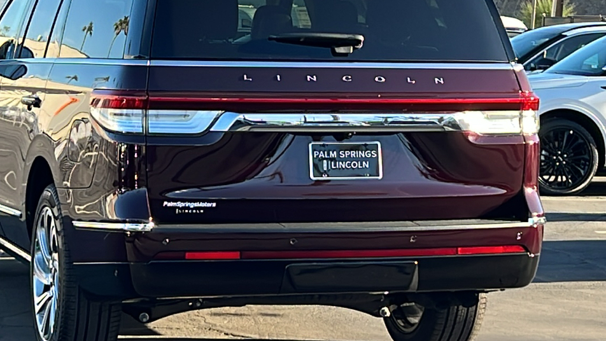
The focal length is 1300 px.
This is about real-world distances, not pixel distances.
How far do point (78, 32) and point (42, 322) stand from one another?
1.39 m

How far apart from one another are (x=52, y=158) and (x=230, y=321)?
5.91 ft

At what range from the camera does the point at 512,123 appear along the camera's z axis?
565cm

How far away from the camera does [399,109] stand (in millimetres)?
5419

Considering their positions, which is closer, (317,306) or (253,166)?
(253,166)

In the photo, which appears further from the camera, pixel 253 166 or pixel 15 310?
pixel 15 310

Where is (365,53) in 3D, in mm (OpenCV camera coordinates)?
(265, -502, 5551)

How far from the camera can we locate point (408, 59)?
5.60 meters

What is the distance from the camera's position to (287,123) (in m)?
5.26

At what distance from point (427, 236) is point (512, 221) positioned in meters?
0.44

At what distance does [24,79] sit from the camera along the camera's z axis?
6605mm

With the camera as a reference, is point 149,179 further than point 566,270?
No

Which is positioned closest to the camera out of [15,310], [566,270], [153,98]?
[153,98]

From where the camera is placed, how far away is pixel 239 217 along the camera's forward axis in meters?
5.23

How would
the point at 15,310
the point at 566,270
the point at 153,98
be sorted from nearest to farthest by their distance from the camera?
the point at 153,98 < the point at 15,310 < the point at 566,270

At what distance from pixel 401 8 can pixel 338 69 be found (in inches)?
21.0

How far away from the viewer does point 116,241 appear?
5.24 m

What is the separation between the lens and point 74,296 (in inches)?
222

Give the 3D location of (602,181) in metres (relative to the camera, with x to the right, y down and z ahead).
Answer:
(3.58, 0.13, 15.64)

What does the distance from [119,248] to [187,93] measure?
2.24 ft

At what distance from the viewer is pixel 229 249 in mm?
5193

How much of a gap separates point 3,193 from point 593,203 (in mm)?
7919

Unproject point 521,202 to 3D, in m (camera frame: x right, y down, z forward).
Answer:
(0.95, 0.14, 5.66)
